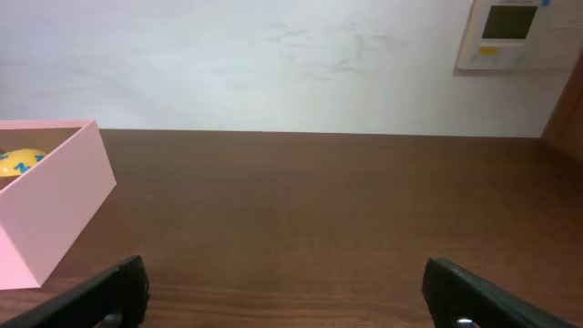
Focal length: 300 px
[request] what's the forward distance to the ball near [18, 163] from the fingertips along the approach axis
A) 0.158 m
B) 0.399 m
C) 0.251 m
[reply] C
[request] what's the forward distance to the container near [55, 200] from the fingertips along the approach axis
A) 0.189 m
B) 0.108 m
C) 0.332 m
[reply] A
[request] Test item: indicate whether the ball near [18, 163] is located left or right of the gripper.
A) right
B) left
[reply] B
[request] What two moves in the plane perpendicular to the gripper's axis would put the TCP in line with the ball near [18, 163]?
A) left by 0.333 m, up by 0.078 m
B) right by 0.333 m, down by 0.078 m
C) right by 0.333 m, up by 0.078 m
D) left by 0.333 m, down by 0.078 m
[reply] D
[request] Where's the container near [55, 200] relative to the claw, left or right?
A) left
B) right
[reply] A
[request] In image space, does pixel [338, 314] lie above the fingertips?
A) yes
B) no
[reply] B
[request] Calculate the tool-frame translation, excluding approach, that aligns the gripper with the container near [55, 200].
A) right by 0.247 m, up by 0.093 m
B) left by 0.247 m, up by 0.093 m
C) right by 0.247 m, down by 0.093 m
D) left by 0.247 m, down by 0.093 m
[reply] D
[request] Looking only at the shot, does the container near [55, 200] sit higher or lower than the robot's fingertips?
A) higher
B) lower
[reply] A
